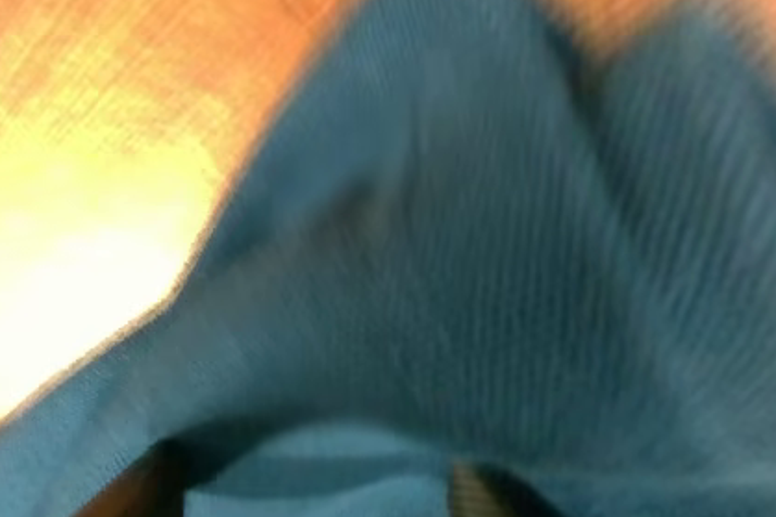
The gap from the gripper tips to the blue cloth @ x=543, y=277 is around 48 millimeters.
